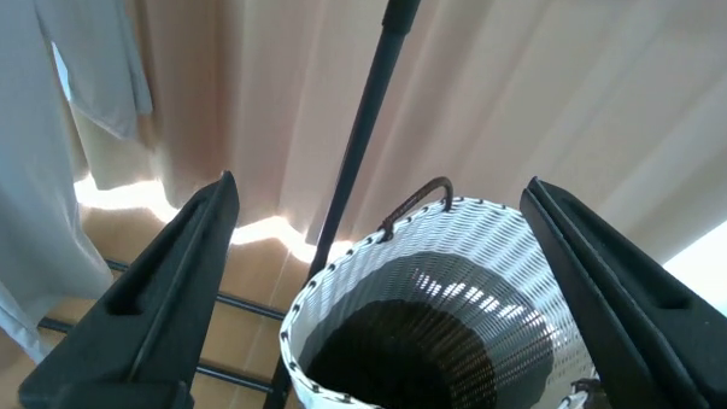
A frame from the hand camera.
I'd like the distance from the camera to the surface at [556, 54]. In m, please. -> 0.654 metres
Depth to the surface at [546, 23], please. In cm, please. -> 62.2 centimetres
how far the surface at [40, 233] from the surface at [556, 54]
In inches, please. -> 32.7 inches
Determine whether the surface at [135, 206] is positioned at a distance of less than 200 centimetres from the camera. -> yes
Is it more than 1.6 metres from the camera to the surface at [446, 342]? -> no
